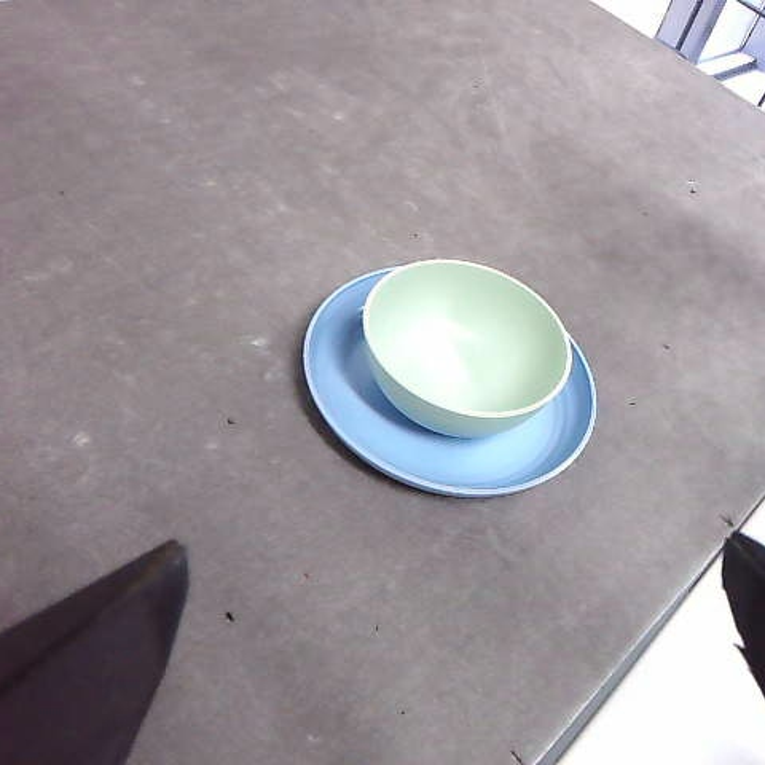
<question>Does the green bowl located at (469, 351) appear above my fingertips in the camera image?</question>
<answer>Yes.</answer>
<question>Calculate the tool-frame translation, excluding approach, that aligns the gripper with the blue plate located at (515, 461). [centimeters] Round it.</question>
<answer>Shift 4cm to the right and 14cm down.</answer>
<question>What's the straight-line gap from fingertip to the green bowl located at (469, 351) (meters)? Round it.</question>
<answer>About 0.40m.</answer>
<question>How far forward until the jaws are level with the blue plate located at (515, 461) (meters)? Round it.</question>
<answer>It's 0.32m.</answer>
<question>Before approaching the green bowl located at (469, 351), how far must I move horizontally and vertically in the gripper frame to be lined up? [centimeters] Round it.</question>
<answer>You'd move 1cm to the right and 9cm down.</answer>
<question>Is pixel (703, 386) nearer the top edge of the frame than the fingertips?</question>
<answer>Yes.</answer>
